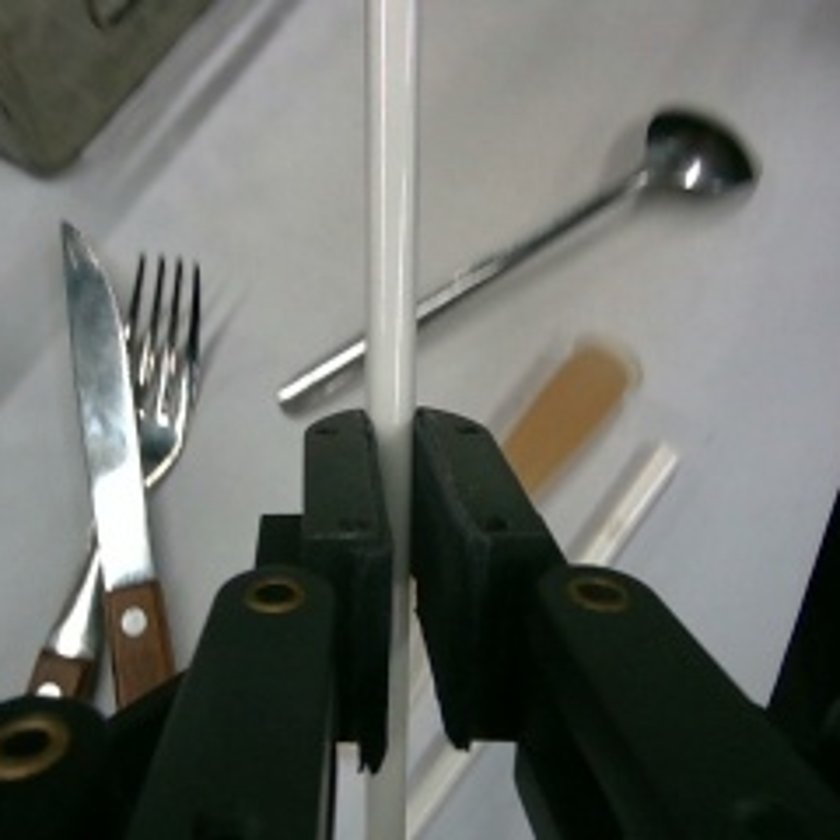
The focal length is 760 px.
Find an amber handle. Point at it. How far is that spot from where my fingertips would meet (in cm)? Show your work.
Where the fingertips would meet: at (393, 471), depth ≈ 11.4 cm
Amber handle: at (134, 603), depth ≈ 18.2 cm
Ahead = object depth - fingertip depth = 18.2 - 11.4 = 6.8 cm
Right of the fingertips ≈ -5.6 cm
Down from the fingertips ≈ 3.6 cm
Straight-line distance = sqrt(ahead^2 + right^2 + down^2) = sqrt(6.8^2 + (-5.6)^2 + 3.6^2) = 9.5 cm
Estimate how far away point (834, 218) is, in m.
0.244
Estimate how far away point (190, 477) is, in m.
0.204
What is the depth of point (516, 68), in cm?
26.3
